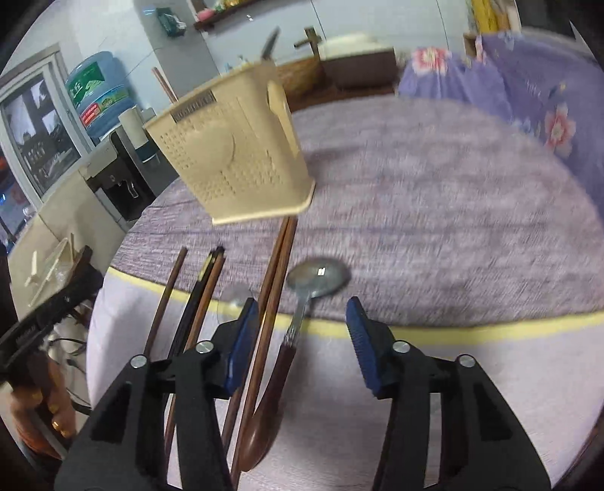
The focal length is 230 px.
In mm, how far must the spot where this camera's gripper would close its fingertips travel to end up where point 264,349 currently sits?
48

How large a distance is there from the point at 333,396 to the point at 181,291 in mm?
182

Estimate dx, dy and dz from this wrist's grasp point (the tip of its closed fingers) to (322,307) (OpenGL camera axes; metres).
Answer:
(0.013, -0.008, -0.029)

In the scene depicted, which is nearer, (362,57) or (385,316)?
(385,316)

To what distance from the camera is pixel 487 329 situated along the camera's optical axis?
4.01 inches

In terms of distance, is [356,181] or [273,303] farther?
[356,181]

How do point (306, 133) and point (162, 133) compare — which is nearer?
point (162, 133)

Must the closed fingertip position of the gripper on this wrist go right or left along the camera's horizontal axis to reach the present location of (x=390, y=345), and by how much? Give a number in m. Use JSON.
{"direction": "right", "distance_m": 0.032}

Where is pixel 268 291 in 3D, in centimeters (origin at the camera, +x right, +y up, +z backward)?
(-2.7, -3.7, -17.9)

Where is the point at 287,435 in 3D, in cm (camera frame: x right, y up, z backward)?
(-0.9, -11.3, -10.3)

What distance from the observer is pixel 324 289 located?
0.162 m

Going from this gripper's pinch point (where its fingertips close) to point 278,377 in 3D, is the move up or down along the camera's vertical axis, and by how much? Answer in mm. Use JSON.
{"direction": "down", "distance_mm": 46}

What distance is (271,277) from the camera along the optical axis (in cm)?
18.8

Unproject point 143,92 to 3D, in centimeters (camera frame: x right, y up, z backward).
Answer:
(-70.2, 66.6, -67.7)

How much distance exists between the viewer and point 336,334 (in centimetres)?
14.1

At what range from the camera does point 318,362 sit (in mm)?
132

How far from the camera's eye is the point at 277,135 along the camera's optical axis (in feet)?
0.596

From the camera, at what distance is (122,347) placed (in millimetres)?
187

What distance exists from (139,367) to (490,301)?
18.9cm

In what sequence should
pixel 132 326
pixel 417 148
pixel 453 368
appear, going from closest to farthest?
pixel 453 368 < pixel 132 326 < pixel 417 148

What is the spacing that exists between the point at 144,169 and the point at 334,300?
95.2cm

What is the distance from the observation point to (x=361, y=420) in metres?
0.098

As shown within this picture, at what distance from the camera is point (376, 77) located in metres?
0.523

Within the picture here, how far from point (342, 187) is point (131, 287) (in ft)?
1.014

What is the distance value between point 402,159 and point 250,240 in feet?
0.656

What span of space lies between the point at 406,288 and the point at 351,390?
3.02 inches

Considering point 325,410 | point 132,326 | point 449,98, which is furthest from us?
point 449,98
